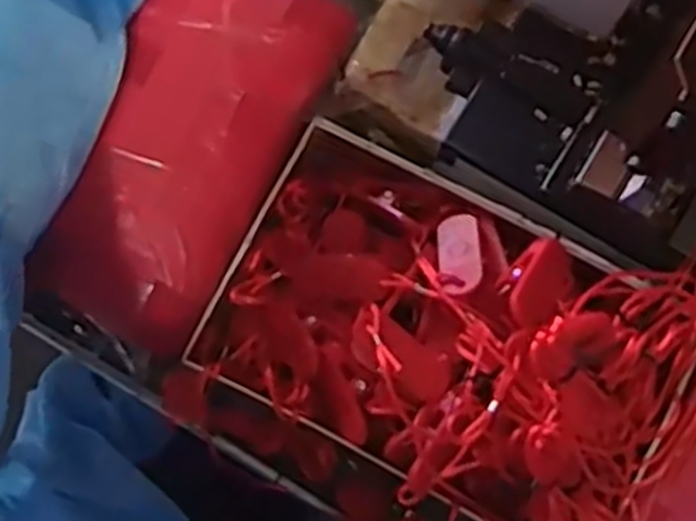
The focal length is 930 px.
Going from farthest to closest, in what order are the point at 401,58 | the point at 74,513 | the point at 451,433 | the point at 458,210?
1. the point at 74,513
2. the point at 401,58
3. the point at 458,210
4. the point at 451,433

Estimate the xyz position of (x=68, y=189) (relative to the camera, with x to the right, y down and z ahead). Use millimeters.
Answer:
(-133, -34, 441)

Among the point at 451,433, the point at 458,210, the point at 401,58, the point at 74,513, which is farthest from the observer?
the point at 74,513

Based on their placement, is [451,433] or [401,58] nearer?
[451,433]

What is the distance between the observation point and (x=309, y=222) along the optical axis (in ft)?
1.537

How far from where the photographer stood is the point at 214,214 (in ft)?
1.509

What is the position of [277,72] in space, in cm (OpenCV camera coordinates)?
(-3.6, -9.5, 47.2)

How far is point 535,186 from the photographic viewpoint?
44.7 centimetres

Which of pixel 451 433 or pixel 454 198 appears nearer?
pixel 451 433

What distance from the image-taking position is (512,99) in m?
0.458

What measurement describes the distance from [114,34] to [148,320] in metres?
0.138

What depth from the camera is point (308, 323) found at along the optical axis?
0.436 metres

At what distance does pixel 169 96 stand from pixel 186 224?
0.210 feet

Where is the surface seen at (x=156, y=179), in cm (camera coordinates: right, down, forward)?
(-9.4, -4.0, 45.7)

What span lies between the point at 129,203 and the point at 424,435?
0.181 m

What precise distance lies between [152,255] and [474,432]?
0.177 meters

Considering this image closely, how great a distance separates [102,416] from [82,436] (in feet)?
0.062

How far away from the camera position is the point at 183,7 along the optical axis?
0.466 m

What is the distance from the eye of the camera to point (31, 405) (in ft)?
2.154

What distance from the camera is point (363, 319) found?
41.8cm

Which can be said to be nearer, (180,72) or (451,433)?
(451,433)

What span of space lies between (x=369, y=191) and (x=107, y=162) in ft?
0.427

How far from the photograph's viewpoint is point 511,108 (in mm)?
456
